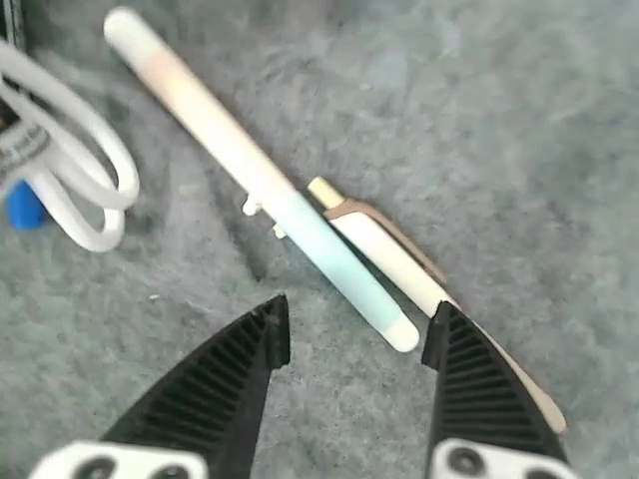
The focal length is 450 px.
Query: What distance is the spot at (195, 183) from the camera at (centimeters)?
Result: approx. 14.9 centimeters
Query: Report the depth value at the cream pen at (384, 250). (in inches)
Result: approx. 6.2 inches
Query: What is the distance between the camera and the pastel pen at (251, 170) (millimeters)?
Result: approx. 146 millimeters
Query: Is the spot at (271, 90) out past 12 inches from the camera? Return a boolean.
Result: false
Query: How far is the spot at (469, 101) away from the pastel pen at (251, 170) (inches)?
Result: approx. 3.0 inches
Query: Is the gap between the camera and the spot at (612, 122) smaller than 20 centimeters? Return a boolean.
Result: true
